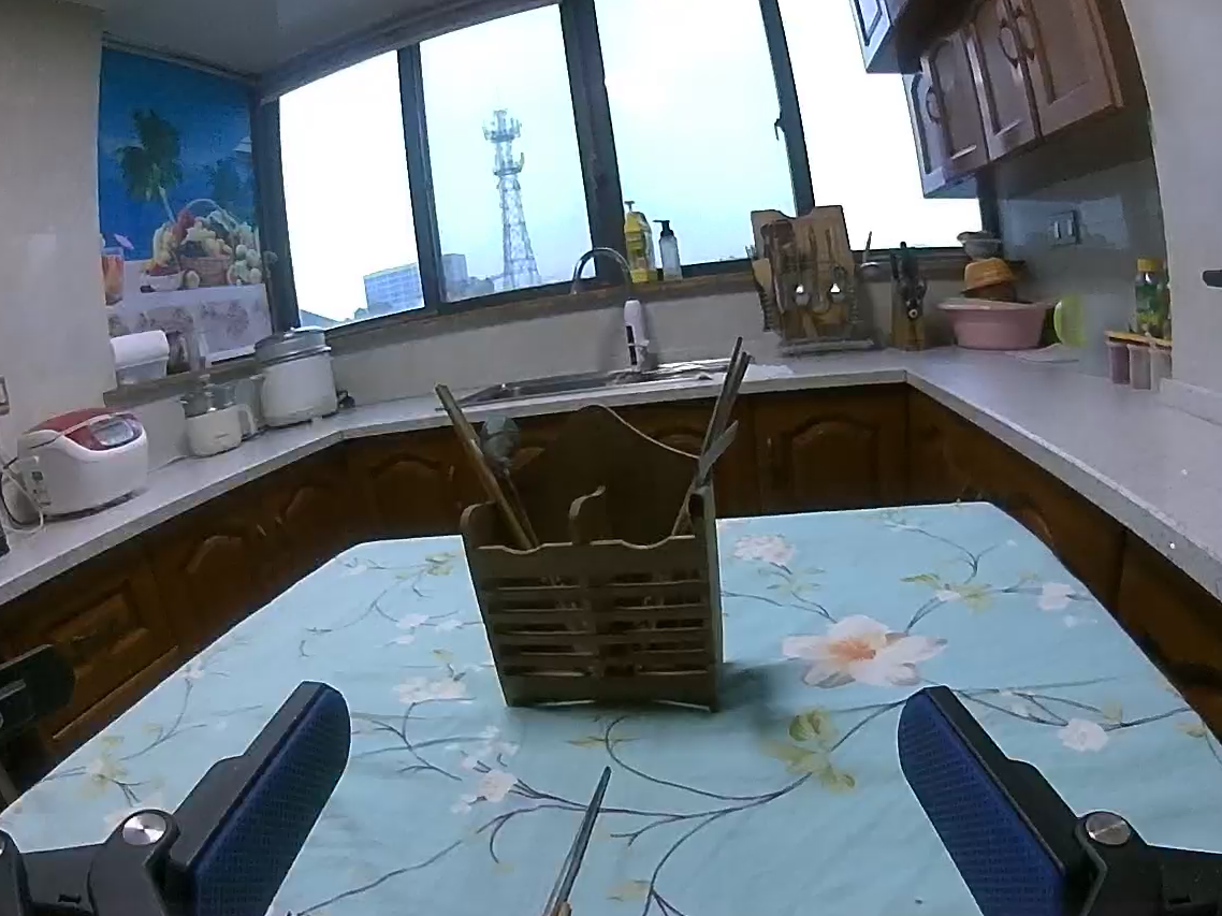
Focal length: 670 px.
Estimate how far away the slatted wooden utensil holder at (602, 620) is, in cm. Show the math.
Real size: about 14.6 cm
Edge pixels: (482, 615), (720, 596)
Size in pixels = sqrt((720 - 482)^2 + (615 - 596)^2) = 239 px
Depth = focal length * real size / size in pixels = 670 * 14.6 / 239 = 40.9 cm
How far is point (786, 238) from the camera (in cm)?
164.7
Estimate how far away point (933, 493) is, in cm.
119.9
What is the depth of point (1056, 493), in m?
0.636
